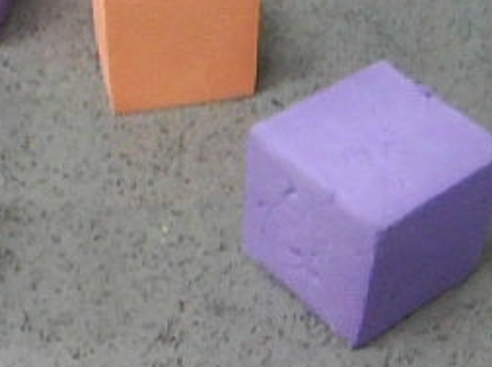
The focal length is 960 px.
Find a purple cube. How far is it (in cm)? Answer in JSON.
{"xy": [372, 181], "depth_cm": 28.5}
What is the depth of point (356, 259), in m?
0.289
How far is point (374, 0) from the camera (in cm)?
45.0
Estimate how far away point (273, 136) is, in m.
0.300
